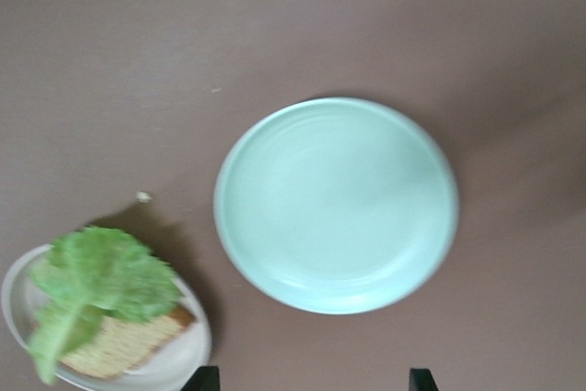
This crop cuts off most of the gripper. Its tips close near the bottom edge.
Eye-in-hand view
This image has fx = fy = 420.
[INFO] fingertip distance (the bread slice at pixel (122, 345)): 14 inches
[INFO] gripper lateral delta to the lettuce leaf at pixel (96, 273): left by 8 inches
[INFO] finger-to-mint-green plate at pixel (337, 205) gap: 9 inches
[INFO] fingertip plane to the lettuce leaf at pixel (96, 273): 8 inches
